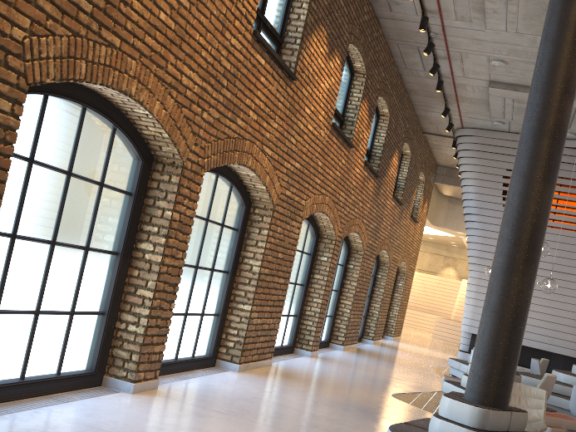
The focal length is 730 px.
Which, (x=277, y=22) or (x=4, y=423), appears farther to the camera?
(x=277, y=22)

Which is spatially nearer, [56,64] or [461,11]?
[56,64]

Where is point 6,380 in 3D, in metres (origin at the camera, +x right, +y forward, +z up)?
(-2.16, 5.70, -1.27)

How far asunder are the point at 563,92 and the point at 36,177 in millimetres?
4222

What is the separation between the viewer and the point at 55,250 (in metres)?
6.01

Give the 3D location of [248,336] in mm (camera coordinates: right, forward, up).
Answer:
(-528, 9699, -1597)

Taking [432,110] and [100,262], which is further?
[432,110]

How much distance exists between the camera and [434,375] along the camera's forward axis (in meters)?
14.8

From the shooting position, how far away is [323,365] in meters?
12.4

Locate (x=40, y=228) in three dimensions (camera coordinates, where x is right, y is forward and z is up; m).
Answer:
(-1.90, 5.78, -0.10)

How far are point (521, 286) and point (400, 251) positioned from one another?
15.3m

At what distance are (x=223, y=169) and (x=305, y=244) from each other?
440cm

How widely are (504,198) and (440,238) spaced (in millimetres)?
18167

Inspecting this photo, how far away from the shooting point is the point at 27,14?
4682mm

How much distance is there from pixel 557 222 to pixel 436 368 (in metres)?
5.73

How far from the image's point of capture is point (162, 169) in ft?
23.3

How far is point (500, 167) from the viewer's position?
18.7 meters

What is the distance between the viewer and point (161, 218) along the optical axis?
7.02 m

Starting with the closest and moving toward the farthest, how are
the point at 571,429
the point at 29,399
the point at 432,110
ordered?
the point at 29,399 < the point at 571,429 < the point at 432,110

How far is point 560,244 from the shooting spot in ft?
58.3

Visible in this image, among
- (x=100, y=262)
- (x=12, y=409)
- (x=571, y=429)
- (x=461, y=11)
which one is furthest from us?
(x=461, y=11)

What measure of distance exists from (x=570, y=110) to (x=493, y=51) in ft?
25.2

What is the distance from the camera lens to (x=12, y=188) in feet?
17.7
